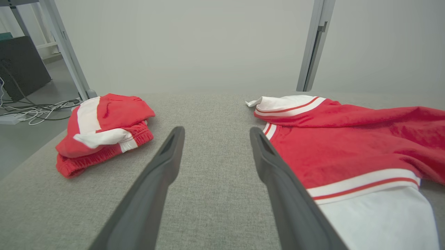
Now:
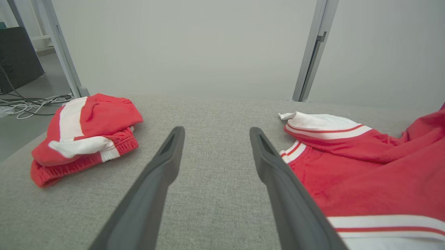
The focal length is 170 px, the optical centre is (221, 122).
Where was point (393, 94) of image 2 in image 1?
[397, 81]
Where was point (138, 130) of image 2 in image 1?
[151, 124]
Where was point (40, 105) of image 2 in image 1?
[50, 110]
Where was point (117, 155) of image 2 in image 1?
[135, 145]
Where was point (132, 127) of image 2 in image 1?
[145, 121]
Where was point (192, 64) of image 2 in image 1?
[195, 61]
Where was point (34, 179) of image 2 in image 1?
[60, 171]
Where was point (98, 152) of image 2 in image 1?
[118, 143]
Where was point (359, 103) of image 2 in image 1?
[364, 91]
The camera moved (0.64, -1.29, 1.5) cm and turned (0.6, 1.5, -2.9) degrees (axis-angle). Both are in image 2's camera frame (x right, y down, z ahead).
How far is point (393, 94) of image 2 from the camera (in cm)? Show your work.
In image 1: (397, 81)
Lens distortion: too large to triangulate
Depth ≈ 64.6 cm
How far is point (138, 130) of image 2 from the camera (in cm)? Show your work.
In image 1: (151, 124)
Lens distortion: small
Without the rotation = (151, 124) rotated by (-0.6, -1.5, 2.9) degrees = (146, 122)
Parallax in x = 146 - 138 = 8 px, too small to triangulate
Depth ≈ 29.3 cm
